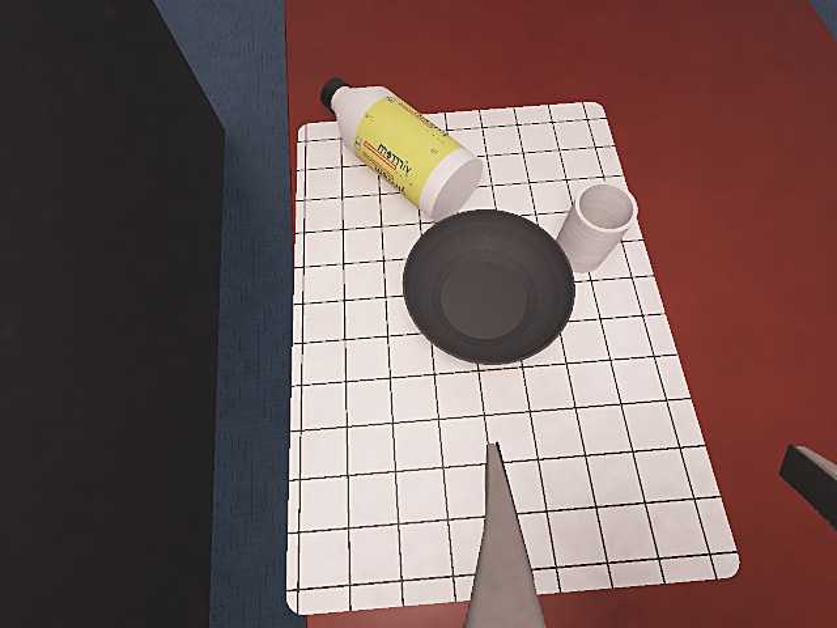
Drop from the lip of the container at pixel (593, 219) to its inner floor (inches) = 2.5
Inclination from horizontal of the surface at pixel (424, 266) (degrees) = 47
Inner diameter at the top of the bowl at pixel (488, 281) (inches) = 5.1
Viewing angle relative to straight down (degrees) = 22
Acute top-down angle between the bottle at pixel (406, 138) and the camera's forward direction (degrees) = 42
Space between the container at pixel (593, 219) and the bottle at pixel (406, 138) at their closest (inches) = 3.3
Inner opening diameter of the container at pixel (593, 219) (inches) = 1.6
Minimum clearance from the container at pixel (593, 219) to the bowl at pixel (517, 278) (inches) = 0.4
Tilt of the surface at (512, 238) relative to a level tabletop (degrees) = 47
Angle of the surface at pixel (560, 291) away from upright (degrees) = 37
